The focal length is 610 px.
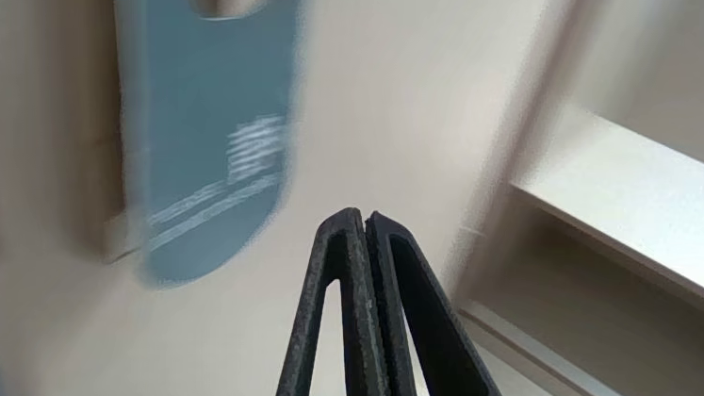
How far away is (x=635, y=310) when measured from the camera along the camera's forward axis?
1515 millimetres

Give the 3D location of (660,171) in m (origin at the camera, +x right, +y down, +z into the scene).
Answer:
(0.665, -0.054, 1.376)

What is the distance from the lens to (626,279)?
1586 millimetres

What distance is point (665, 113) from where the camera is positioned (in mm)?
1437

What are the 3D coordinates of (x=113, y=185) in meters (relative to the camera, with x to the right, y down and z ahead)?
(-0.099, -0.005, 0.248)

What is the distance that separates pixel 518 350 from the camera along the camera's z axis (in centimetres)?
136.0

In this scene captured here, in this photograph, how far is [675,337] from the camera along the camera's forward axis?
148.1cm

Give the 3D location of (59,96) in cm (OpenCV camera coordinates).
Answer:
(-11.0, -3.8, 22.6)

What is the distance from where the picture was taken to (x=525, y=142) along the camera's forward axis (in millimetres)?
1105

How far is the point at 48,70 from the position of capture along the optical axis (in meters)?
0.218

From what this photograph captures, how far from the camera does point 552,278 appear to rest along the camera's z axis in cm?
152.9

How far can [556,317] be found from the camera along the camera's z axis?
1.438 meters
